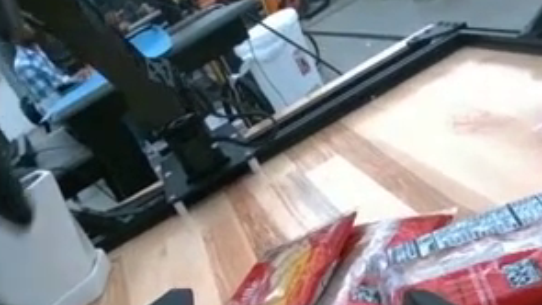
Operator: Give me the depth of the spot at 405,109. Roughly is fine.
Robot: 67 centimeters
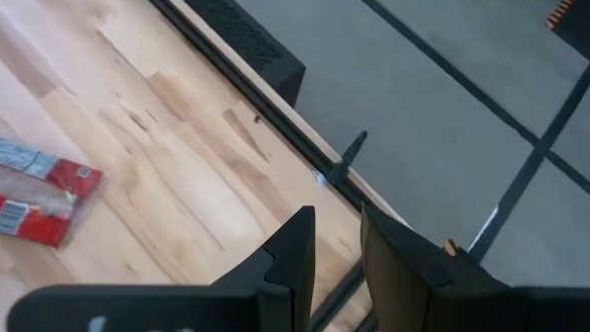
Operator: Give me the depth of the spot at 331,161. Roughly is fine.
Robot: 49 centimeters
